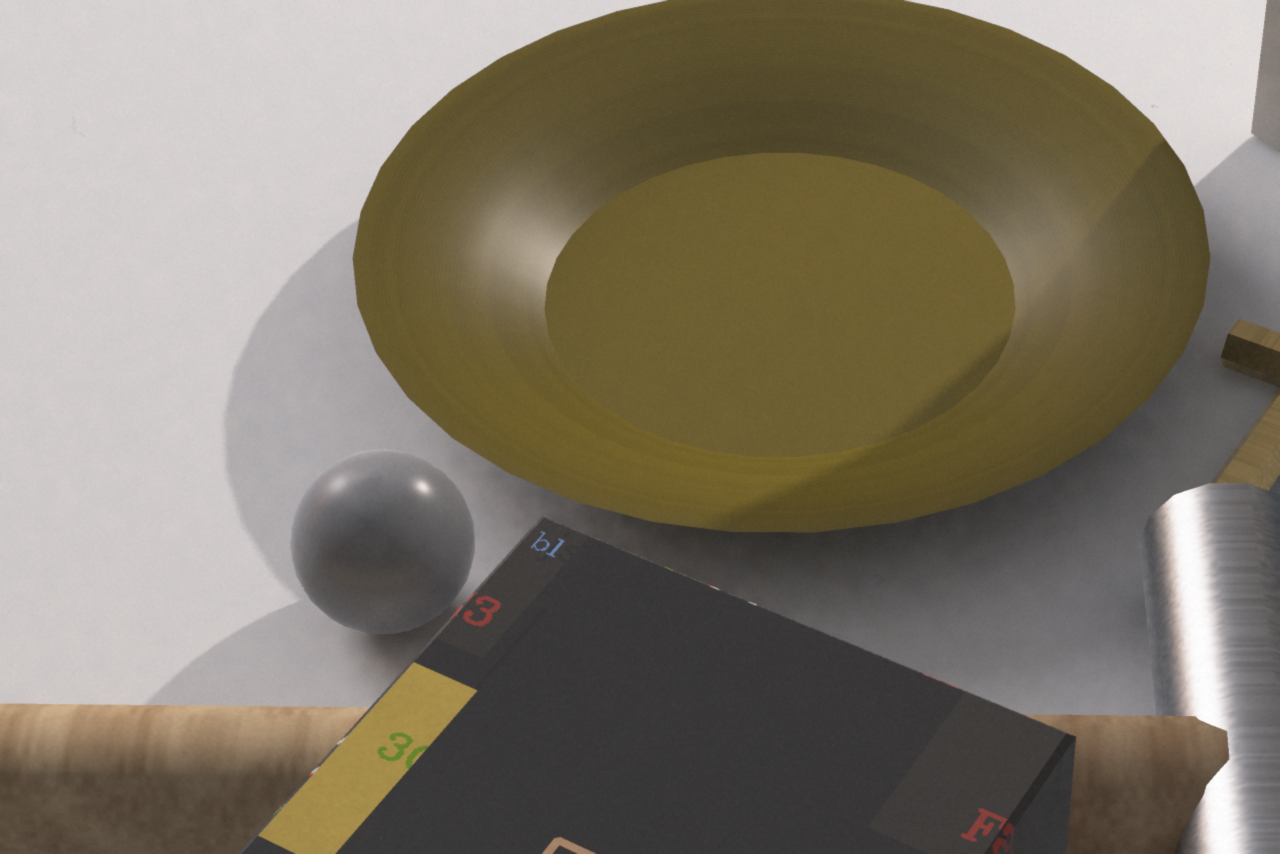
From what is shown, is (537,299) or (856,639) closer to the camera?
(856,639)

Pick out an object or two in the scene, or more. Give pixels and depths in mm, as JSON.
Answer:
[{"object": "ball", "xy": [382, 541], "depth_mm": 502}]

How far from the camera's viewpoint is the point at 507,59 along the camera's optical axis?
609mm

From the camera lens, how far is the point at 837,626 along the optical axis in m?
0.521

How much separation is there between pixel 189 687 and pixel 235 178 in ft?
0.444

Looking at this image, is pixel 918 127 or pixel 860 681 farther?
pixel 918 127

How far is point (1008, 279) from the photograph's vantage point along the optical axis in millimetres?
578

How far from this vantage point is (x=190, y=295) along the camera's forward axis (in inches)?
23.22

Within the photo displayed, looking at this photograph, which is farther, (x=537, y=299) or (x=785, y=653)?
(x=537, y=299)

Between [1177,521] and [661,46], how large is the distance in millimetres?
166

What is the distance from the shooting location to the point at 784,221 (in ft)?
1.946

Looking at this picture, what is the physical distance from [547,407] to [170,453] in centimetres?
6.8

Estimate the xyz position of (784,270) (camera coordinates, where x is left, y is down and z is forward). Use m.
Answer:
(-0.027, -0.029, 0.582)

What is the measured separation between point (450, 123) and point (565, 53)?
0.100 feet

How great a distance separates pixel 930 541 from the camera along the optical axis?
0.535m

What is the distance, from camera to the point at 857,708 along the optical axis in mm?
328

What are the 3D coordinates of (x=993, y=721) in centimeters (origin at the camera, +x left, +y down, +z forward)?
(-3.7, 3.1, 32.6)

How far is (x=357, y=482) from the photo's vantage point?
0.507 m
